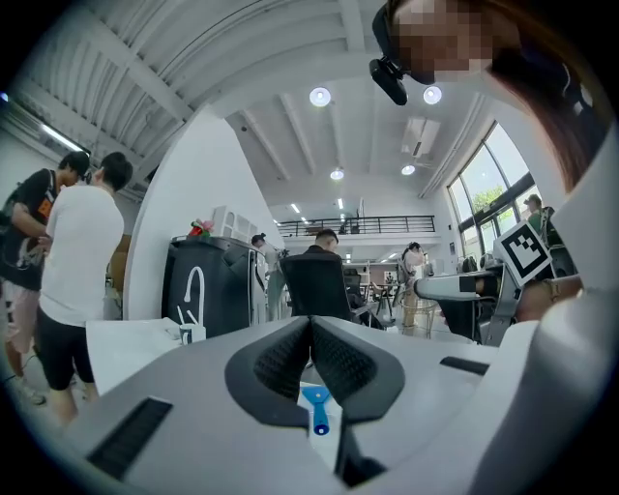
Tell me which of pixel (349, 236) and pixel (258, 194) is more distant from the lens.
Options: pixel (258, 194) | pixel (349, 236)
pixel (349, 236)
Tell me which of pixel (204, 222) and pixel (290, 189) is more distant from the lens.
Options: pixel (290, 189) | pixel (204, 222)
pixel (290, 189)
Tell me which of pixel (375, 184) and pixel (260, 229) is more distant from the lens.
Options: pixel (375, 184) | pixel (260, 229)
pixel (375, 184)
How far does the camera sit from pixel (298, 150)?
Options: 1.50 metres | 5.92 metres | 2.98 metres | 0.76 metres
5.92 metres
How much is the distance from pixel (290, 189) to pixel (349, 236)?
Options: 7.18 metres | 3.83 metres
3.83 metres
